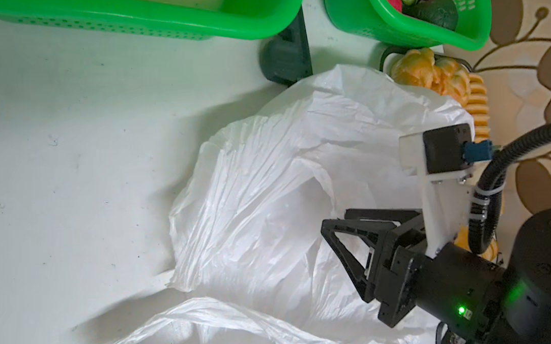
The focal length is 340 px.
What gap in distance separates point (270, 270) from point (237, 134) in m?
0.137

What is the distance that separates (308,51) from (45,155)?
27.0 cm

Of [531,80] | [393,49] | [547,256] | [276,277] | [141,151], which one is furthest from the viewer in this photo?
[531,80]

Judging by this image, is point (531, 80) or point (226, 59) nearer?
point (226, 59)

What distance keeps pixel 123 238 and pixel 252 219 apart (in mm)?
111

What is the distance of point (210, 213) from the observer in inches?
10.76

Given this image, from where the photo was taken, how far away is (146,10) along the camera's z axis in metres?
0.221

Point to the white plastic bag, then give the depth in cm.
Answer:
(279, 206), 35.6 cm

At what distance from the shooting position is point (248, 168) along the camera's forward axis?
0.967ft

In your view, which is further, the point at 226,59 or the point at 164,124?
the point at 226,59

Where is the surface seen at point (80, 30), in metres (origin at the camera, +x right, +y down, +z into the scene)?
(-0.154, -0.104, 0.283)

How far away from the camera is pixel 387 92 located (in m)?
0.364

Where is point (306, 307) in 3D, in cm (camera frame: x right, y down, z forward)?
(3.4, 13.6, 35.3)

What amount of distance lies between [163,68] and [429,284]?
0.917ft

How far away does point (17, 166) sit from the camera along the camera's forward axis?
0.251 metres

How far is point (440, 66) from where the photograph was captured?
19.83 inches

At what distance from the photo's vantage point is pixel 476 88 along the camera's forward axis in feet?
1.791

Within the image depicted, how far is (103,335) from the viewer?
264 mm
